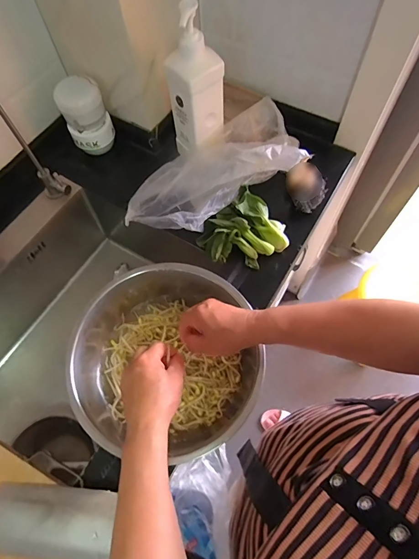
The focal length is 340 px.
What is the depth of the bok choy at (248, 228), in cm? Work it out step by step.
Endpoints: (211, 259), (267, 205)
True size ≈ 14.0 cm
Size in pixels = √((267 − 211)² + (259 − 205)²) = 78 px
Depth = focal length × true size / size in pixels = 340 × 14.0 / 78 = 61.0 cm
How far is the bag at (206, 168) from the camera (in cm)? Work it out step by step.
Endpoints: (127, 224), (282, 116)
True size ≈ 36.0 cm
Size in pixels = √((282 − 127)² + (224 − 116)²) = 189 px
Depth = focal length × true size / size in pixels = 340 × 36.0 / 189 = 64.8 cm
